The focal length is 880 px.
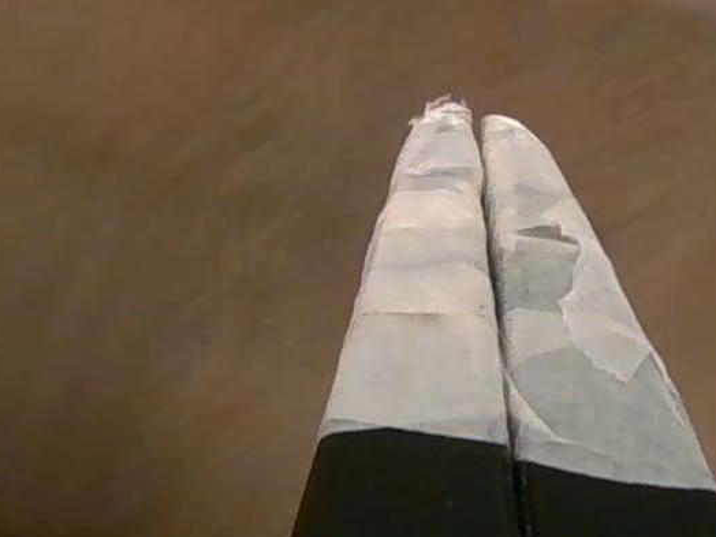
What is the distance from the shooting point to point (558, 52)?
77.7cm

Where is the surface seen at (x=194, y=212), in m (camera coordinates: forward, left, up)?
(0.763, 0.139, 0.050)

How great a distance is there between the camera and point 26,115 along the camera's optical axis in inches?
30.82

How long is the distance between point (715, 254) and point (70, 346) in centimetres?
54.8

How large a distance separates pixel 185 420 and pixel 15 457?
0.138 metres

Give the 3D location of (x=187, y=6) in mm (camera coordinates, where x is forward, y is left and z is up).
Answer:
(796, 155, 242)

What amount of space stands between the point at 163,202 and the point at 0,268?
0.146 meters

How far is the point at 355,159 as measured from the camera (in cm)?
76.7

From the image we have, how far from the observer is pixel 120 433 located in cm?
73.3

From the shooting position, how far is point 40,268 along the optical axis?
75.8cm

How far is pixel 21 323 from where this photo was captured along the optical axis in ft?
2.463

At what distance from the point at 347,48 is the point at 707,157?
1.094 ft

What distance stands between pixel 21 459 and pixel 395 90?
17.18 inches

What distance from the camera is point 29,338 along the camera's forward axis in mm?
748

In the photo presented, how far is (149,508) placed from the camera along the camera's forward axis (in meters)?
0.722

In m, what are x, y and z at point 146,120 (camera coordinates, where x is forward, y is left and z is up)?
(0.778, 0.186, 0.132)

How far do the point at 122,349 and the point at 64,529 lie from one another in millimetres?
145

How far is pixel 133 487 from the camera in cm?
72.5
